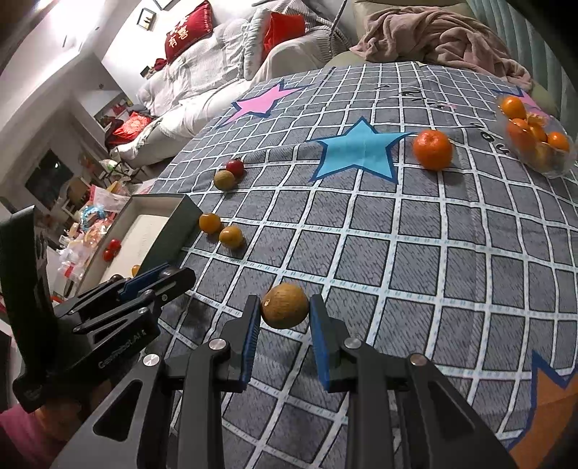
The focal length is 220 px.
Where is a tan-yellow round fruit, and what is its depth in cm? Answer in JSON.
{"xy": [231, 235], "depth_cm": 19.2}
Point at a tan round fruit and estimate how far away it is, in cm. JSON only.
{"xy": [285, 303], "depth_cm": 10.7}
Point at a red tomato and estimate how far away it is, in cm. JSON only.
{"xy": [235, 166], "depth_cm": 25.8}
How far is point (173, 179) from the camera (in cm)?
36.3
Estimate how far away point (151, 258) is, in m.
0.199
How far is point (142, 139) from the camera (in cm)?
167.0
